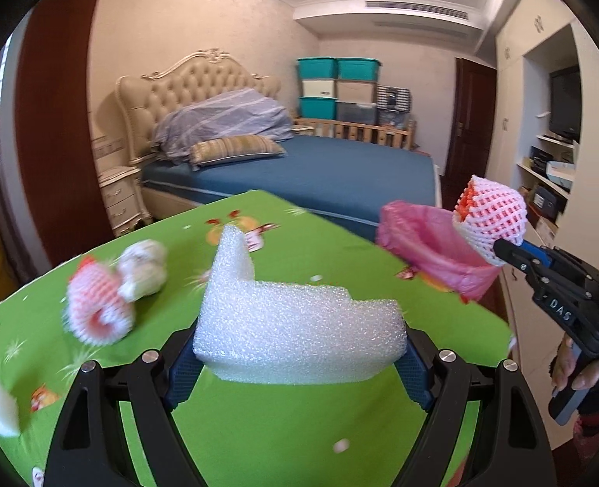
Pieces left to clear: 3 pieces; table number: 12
Q1. Range to the green tablecloth at (x=259, y=436)? Round it. Reply in plain English.
A1. 14 cm or so.

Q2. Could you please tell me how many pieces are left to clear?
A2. 3 pieces

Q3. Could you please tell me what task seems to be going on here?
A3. Pieces of packing foam seem to be getting cleared off a table into a lined bin.

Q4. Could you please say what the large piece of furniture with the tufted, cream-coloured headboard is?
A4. It is a bed.

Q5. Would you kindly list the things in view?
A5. In view are a white foam piece, foam netting, a crumpled white wad, a green tablecloth, a pink-lined bin, a bed with pillows, storage boxes, a nightstand, shelves and two black grippers.

Q6. Please tell me the depth of the crumpled white wad at (x=144, y=269) as seen from the camera. Round it. Reply in plain English.
A6. Looks like 23 cm.

